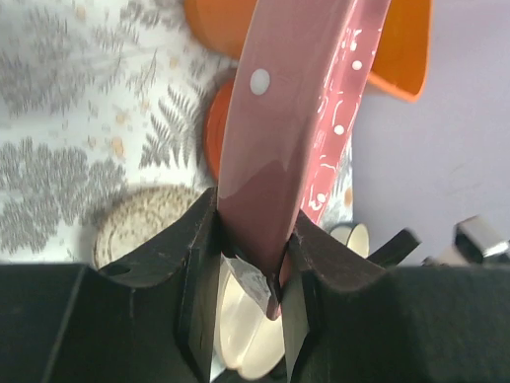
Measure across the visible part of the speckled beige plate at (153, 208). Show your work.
True size ≈ 11.4 cm
Edges: (94, 247), (186, 186)
Size in pixels = √((186 - 94)² + (247 - 186)²) = 110 px
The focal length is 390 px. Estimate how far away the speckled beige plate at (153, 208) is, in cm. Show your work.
Depth = focal length · true size / size in pixels = 390 · 11.4 / 110 = 40.4 cm
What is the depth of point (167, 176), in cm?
41.3
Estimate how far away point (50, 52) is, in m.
0.309
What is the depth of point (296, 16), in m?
0.097
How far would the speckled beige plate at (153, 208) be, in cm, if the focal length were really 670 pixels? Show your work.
Depth = focal length · true size / size in pixels = 670 · 11.4 / 110 = 69.4 cm
